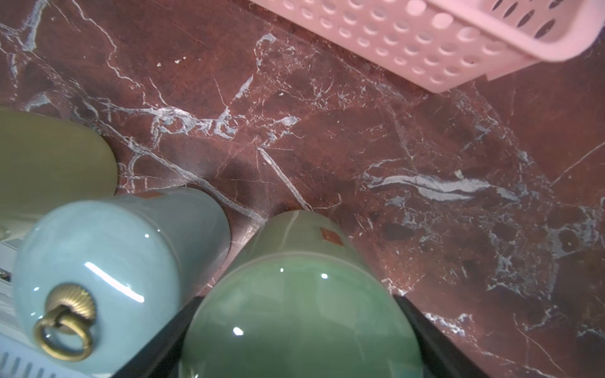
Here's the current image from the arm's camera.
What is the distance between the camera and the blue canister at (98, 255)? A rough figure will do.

9 cm.

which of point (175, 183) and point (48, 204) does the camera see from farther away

Point (175, 183).

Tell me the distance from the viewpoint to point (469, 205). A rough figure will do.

18 cm.

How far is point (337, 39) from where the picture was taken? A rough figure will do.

16 cm.

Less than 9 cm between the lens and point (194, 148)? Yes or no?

No.

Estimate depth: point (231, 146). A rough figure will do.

18 cm.

